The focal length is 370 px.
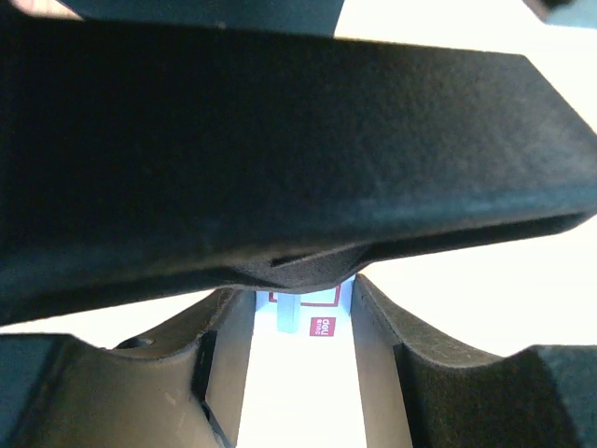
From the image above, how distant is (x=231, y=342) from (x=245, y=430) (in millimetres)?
132

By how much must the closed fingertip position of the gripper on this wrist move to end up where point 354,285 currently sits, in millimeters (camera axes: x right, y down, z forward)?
(19, 2, -21)

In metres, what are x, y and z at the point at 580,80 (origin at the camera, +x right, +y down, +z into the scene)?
(0.091, -0.048, 0.118)

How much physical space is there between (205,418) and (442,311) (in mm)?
119

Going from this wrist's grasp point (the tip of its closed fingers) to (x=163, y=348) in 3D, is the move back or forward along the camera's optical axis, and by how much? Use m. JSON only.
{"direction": "back", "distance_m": 0.087}

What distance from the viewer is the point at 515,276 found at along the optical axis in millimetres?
153

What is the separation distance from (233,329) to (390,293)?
0.082 m

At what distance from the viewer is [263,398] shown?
0.612 ft

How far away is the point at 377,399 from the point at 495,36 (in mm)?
112

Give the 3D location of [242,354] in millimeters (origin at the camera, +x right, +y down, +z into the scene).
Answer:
(-19, 40, 113)

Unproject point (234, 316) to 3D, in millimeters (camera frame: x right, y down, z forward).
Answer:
(-19, 24, 99)

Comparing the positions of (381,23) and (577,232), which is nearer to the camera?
(381,23)

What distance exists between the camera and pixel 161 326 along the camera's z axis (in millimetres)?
82

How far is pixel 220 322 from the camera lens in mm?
86

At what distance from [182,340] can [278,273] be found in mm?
23

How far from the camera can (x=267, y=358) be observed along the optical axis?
173mm

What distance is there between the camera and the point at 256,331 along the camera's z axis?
158 mm

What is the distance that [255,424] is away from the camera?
0.197 meters

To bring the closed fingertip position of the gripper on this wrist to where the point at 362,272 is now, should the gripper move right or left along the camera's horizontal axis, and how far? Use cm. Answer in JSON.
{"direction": "right", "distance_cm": 2.5}

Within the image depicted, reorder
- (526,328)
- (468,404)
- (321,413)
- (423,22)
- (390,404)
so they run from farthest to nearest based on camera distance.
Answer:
(321,413) → (526,328) → (423,22) → (390,404) → (468,404)

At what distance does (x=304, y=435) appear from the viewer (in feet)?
0.659

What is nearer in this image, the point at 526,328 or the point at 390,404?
the point at 390,404

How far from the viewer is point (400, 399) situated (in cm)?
6.4

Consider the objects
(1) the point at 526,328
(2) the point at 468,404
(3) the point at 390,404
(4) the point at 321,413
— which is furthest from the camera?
(4) the point at 321,413

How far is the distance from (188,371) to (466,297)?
0.431ft

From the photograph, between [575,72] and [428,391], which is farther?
[575,72]

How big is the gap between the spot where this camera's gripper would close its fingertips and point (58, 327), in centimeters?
11.7
